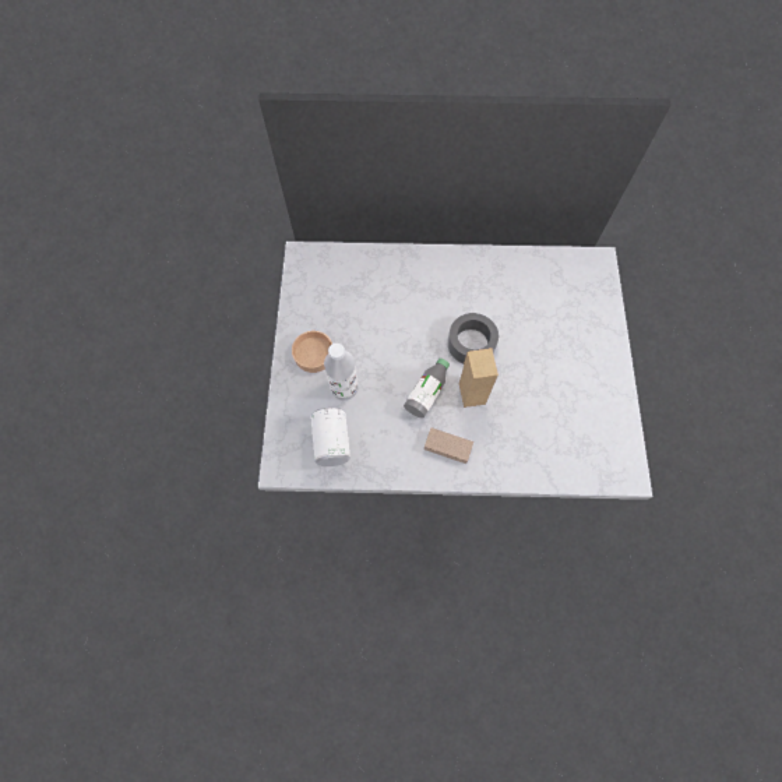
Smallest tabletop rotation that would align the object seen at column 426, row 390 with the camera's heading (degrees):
31
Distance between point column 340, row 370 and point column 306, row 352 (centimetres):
20.3
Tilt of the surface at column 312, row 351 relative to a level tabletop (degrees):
0
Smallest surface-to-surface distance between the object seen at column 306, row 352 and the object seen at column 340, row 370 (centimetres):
3.3
